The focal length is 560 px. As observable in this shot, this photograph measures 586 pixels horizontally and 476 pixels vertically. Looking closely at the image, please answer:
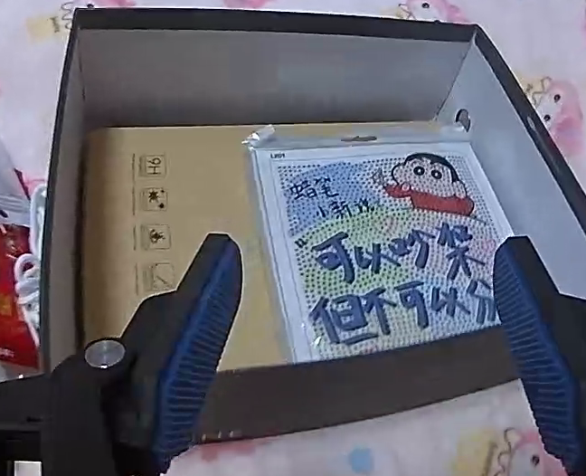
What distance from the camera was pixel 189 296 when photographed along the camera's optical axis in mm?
99

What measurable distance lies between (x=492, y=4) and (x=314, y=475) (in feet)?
1.43

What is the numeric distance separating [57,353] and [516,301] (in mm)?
190

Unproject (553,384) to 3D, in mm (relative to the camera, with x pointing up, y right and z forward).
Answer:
(-25, 40, 80)

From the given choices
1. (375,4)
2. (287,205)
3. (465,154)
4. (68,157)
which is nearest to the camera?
(68,157)

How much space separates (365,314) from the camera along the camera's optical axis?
1.014ft

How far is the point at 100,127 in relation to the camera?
37.4 cm

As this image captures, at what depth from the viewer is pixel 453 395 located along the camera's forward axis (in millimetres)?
320

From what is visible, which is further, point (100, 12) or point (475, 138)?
point (475, 138)

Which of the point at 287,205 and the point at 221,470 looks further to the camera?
the point at 287,205

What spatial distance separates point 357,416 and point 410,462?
0.143ft

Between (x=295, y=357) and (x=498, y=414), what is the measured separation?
137 mm

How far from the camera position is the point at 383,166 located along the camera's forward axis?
0.36 metres

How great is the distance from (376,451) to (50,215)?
21.2 cm

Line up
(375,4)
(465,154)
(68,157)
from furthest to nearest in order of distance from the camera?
(375,4) → (465,154) → (68,157)

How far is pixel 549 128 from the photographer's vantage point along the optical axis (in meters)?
0.43

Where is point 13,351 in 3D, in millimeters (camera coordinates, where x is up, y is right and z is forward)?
(-67, -147, 266)

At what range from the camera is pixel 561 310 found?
0.09m

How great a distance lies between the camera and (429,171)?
366 millimetres

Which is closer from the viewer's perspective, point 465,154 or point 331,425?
point 331,425

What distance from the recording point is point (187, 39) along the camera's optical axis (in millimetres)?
332

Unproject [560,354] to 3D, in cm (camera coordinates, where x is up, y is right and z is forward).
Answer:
(-2.0, 4.1, 8.0)

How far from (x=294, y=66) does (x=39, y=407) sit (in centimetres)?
32.6
